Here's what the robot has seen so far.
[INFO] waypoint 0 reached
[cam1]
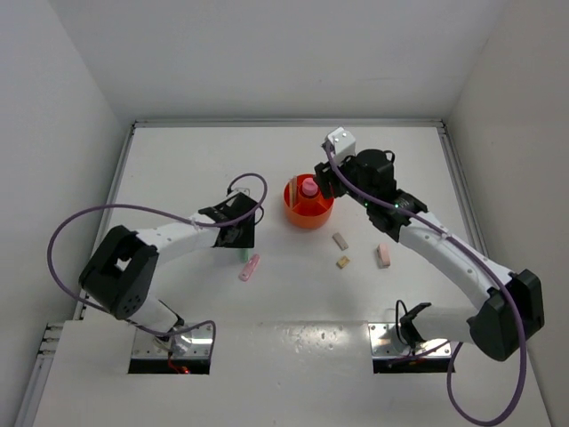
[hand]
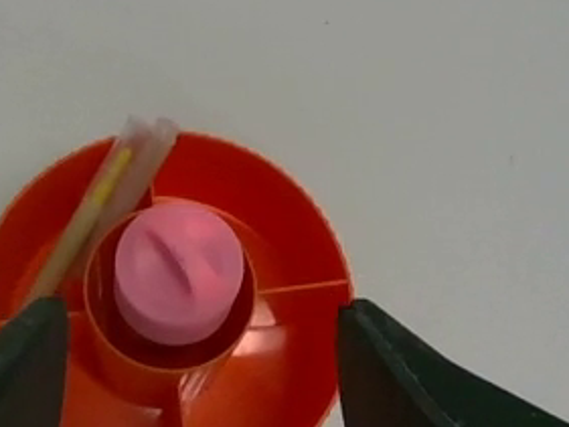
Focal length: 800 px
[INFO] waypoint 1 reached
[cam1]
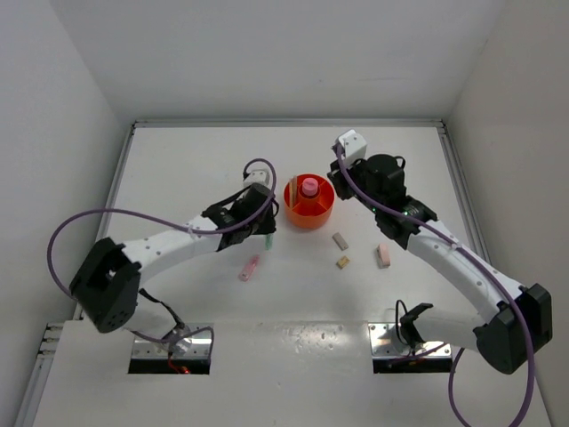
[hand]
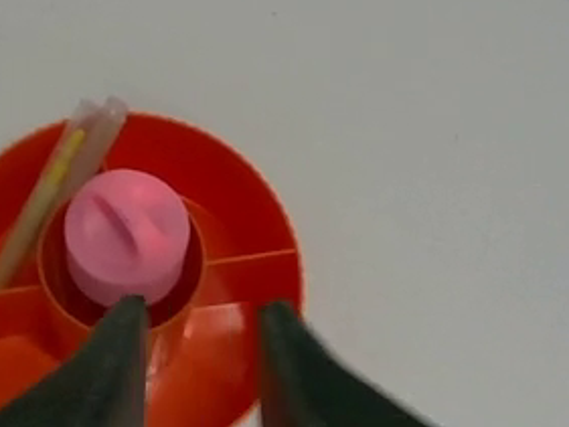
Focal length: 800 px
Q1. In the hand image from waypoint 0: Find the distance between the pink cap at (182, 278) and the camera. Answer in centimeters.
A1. 24.6 centimeters

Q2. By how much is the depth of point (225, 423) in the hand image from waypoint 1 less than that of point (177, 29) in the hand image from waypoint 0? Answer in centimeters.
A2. 14.7 centimeters

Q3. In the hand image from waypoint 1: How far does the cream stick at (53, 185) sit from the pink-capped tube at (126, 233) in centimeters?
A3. 9.4 centimeters

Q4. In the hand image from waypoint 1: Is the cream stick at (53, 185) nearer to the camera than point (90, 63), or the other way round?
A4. the cream stick at (53, 185)

